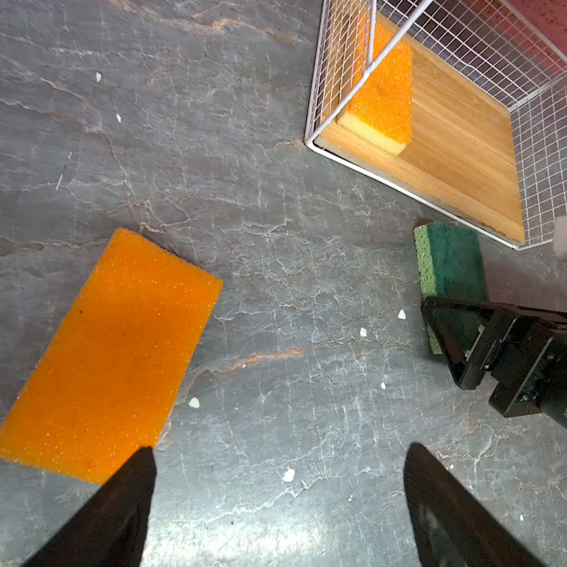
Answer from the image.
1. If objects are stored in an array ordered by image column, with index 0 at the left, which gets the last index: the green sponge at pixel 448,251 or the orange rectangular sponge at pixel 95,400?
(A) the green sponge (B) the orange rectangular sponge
A
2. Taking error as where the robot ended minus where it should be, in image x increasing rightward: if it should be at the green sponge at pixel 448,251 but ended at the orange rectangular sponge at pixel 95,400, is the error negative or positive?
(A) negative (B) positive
A
